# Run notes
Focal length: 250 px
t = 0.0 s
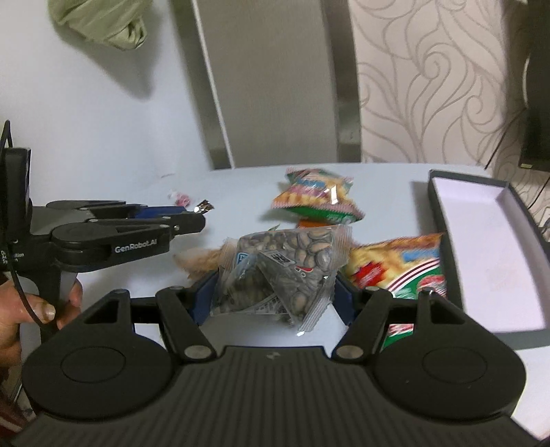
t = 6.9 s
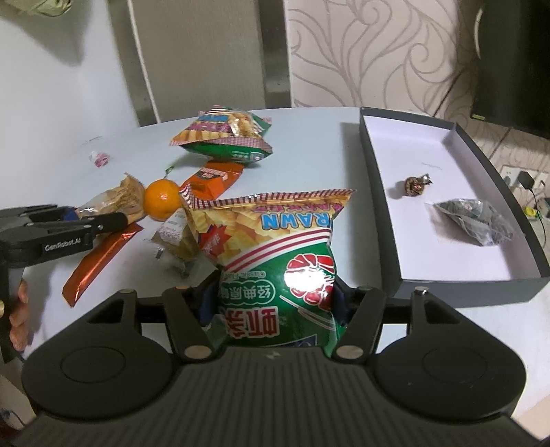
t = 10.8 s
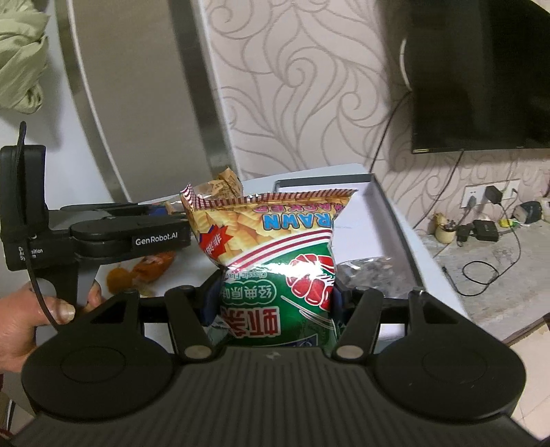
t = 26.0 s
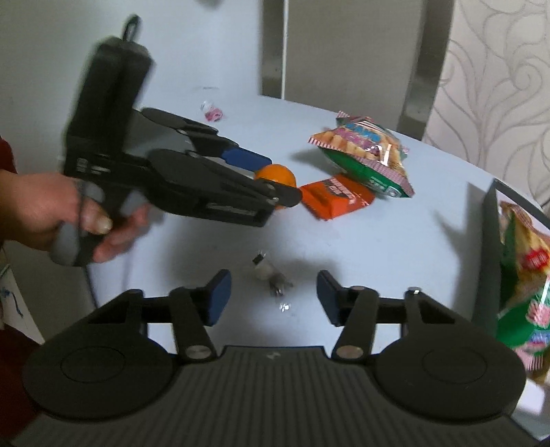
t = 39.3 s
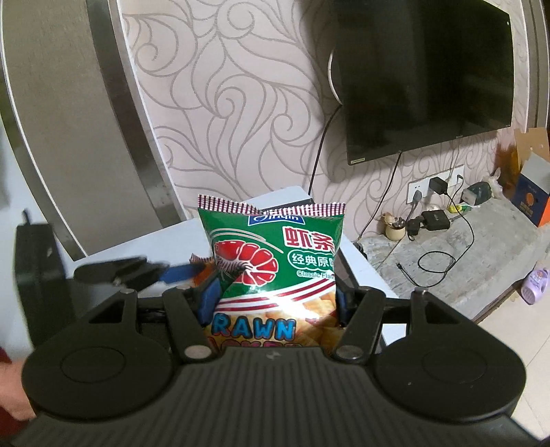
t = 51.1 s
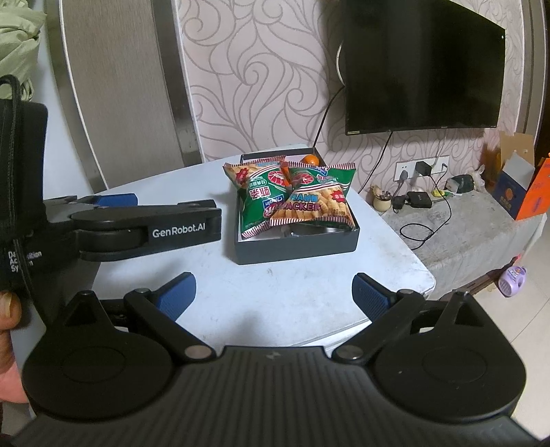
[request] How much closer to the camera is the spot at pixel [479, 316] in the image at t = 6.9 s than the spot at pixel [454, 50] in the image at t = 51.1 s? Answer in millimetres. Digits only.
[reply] 482
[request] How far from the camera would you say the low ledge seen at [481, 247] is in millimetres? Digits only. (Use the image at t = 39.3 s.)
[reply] 695
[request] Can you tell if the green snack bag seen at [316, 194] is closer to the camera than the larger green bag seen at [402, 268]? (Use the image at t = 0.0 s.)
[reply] no
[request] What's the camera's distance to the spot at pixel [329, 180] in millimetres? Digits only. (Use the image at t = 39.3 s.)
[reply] 726
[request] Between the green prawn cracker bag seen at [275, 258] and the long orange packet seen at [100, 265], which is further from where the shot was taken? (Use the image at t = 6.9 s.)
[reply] long orange packet
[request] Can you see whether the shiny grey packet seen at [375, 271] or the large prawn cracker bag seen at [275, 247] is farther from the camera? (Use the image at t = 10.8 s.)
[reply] shiny grey packet
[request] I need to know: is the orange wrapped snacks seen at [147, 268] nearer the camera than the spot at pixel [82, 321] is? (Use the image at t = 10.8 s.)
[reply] no
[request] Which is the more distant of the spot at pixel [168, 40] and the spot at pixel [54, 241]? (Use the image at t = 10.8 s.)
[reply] spot at pixel [168, 40]
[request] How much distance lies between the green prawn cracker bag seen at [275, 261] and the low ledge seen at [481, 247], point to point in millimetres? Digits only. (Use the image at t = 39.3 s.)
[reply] 955
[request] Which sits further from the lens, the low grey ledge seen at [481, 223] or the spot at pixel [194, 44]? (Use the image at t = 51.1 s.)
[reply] low grey ledge seen at [481, 223]
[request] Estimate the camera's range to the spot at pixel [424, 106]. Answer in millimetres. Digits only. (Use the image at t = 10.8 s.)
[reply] 490
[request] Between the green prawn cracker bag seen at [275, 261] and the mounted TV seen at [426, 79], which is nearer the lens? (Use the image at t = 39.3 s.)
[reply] green prawn cracker bag
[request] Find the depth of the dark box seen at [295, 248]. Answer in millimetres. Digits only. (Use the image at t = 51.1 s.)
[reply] 341
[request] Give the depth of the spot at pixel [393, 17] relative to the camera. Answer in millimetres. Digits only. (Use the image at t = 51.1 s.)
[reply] 546
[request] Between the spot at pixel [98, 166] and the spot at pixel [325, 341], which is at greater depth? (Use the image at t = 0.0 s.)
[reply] spot at pixel [98, 166]
